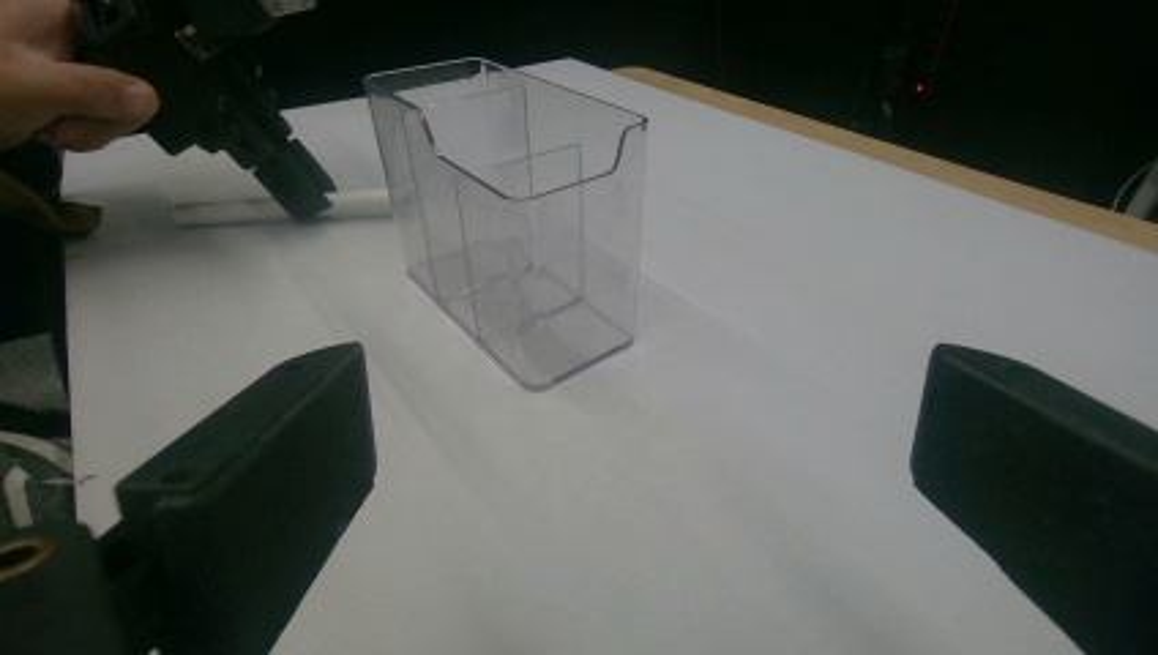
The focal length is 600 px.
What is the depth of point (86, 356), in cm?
26.6
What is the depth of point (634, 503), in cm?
20.3
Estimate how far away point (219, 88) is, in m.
0.319
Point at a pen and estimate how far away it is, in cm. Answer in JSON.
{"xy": [225, 211], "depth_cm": 36.6}
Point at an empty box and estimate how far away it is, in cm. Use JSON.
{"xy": [525, 206], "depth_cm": 19.7}
